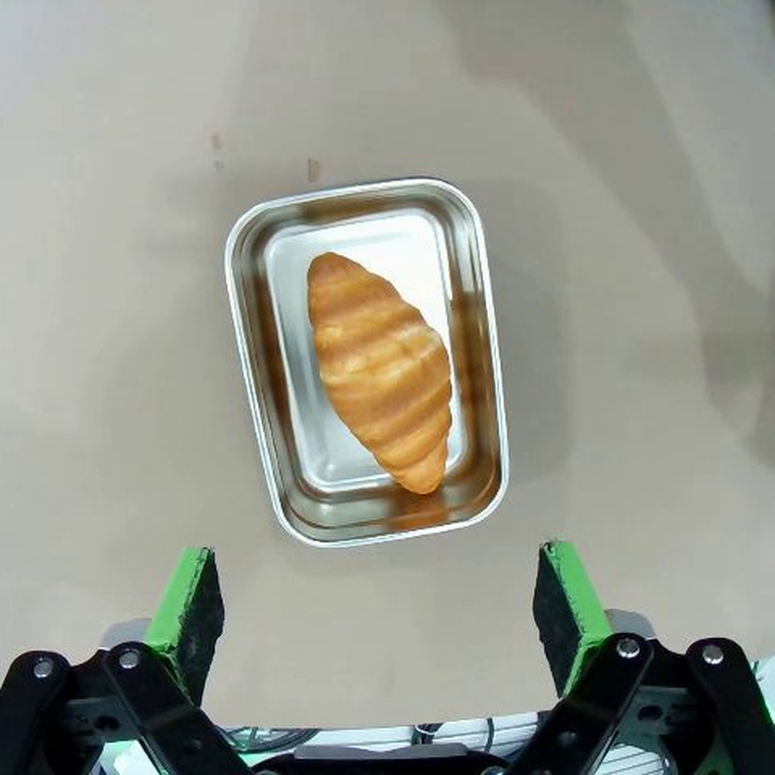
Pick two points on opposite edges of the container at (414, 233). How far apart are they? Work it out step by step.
Physical size: about 19.6 cm
Edges: (344, 187), (396, 538)
Apparent size = sqrt((396 - 344)^2 + (538 - 187)^2) = 355 px
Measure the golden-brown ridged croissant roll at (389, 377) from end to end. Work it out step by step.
Physical size: about 11.9 cm
Edges: (306, 279), (446, 444)
Apparent size = sqrt((446 - 306)^2 + (444 - 279)^2) = 216 px
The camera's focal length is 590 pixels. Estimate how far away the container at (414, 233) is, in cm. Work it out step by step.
Depth = focal length * physical size / apparent size = 590 * 19.6 / 355 = 32.6 cm
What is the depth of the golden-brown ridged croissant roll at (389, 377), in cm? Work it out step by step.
Depth = focal length * physical size / apparent size = 590 * 11.9 / 216 = 32.5 cm
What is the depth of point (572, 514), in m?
0.369
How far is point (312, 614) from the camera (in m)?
0.386
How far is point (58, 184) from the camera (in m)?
0.311
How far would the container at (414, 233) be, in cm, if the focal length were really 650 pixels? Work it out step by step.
Depth = focal length * physical size / apparent size = 650 * 19.6 / 355 = 35.9 cm
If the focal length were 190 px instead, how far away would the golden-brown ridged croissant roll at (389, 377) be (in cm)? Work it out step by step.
Depth = focal length * physical size / apparent size = 190 * 11.9 / 216 = 10.5 cm
